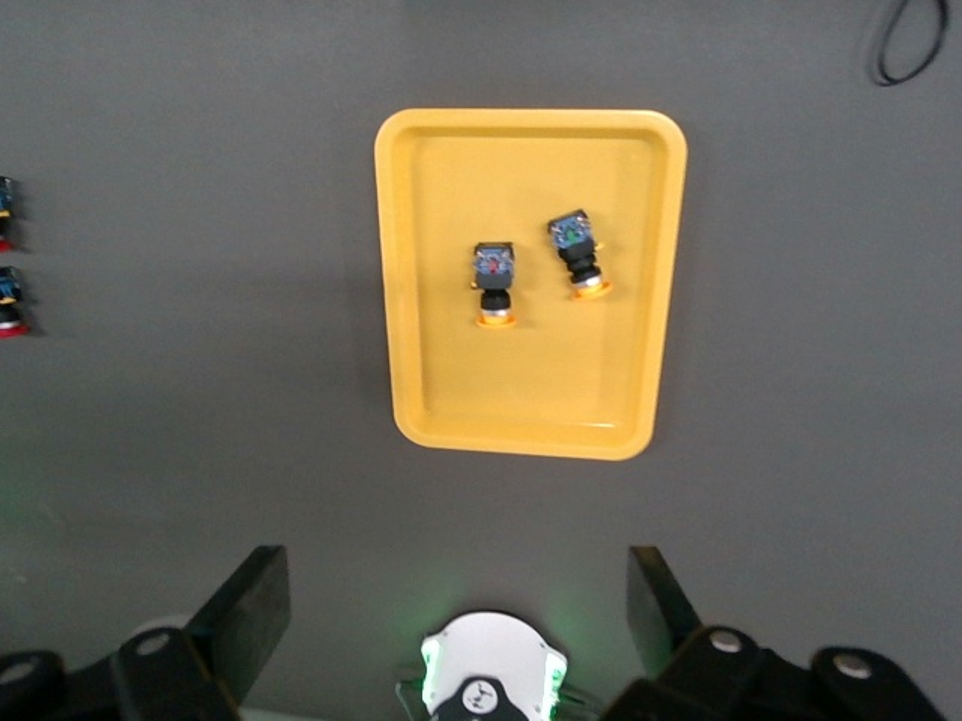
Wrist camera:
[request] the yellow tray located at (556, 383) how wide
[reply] Roughly 26.5 centimeters.
